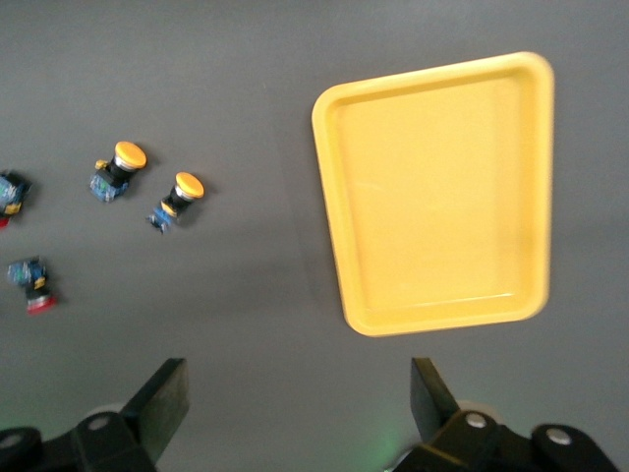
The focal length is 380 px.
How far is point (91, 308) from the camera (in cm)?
58.9
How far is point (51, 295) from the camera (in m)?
0.578
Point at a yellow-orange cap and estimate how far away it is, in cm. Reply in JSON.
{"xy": [128, 151], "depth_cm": 47.4}
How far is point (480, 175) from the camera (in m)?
0.473
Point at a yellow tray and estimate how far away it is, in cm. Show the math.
Location: (435, 156)
Opposite edges: (427, 70), (470, 325)
Size in the image = sqrt((470 - 427)^2 + (325 - 70)^2) = 259 px
Real size: about 33.4 cm
Depth = focal length * real size / size in the image = 380 * 33.4 / 259 = 49.0 cm
